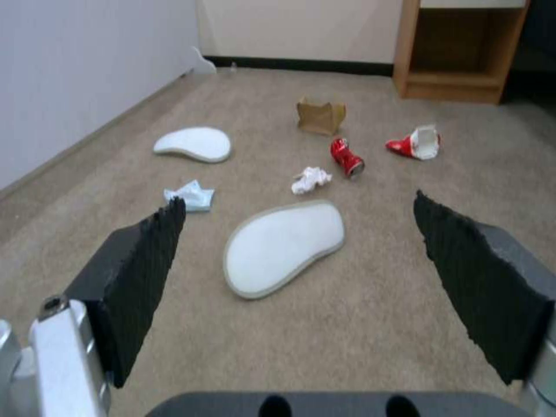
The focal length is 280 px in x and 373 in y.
The image puts the pale blue tissue at column 190, row 195 at a depth of 707 mm.
The camera depth at the white tissue at column 310, row 179 is 765 mm.
Along the camera's viewing axis, the red-and-white cup at column 417, row 143 is 882 mm out.
The actual distance between the crushed red wrapper at column 347, row 157 and the surface at column 246, row 358 is close to 523 mm.
In this image, the depth of the surface at column 11, row 171 is roughly 760 mm.
In this photo, of the surface at column 362, row 131 and the crushed red wrapper at column 347, row 157, the one closer to the camera is the crushed red wrapper at column 347, row 157.
Of the surface at column 26, row 278 and the surface at column 472, row 104, nearest the camera position is the surface at column 26, row 278.
The camera depth at the surface at column 246, row 358 is 441 mm.
